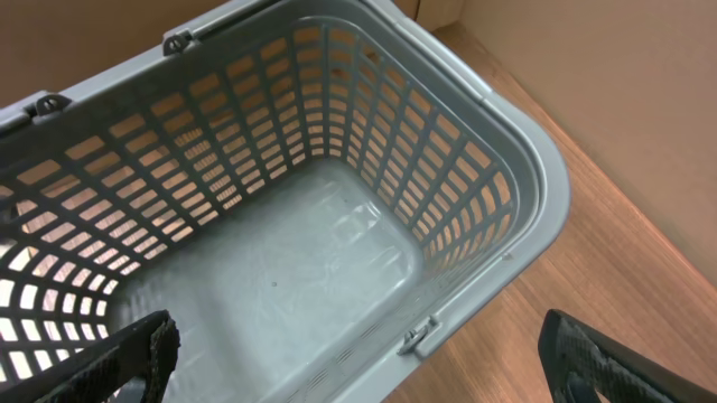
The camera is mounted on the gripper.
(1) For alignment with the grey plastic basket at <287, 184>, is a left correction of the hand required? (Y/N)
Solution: Y.
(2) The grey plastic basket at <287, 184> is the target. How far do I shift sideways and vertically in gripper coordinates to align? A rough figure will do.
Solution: Left: 10 cm, then down: 13 cm.
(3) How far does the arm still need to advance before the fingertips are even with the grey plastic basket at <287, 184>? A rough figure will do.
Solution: About 40 cm.
